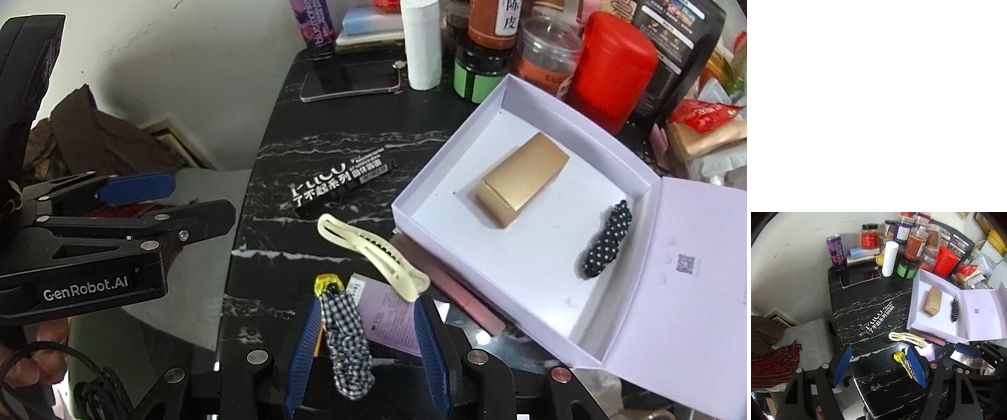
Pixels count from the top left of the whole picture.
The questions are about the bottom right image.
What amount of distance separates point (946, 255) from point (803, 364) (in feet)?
3.012

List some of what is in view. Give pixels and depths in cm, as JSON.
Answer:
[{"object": "cushioned seat", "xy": [815, 337], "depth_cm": 51.0}, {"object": "yellow lollipop", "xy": [899, 356], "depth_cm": 22.2}]

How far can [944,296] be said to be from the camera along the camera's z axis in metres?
0.335

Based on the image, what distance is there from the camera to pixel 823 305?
1.895 ft

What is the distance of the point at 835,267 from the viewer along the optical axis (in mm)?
341

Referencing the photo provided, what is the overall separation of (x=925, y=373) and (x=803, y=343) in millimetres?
670

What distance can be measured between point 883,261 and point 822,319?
0.503 metres

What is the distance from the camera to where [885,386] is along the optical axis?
8.36 inches

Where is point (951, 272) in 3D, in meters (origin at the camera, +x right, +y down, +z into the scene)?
(0.393, -0.255, 0.370)

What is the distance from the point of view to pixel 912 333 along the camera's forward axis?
26.0 centimetres

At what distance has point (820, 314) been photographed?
646 mm

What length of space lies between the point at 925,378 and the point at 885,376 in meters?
0.188

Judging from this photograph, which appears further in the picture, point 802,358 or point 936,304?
point 802,358

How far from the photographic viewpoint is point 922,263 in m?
0.299

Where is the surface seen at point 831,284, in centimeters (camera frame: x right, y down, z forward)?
(-17.3, -13.0, 31.5)

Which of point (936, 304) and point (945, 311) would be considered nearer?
point (936, 304)

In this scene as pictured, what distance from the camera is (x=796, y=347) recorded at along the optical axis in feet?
1.475
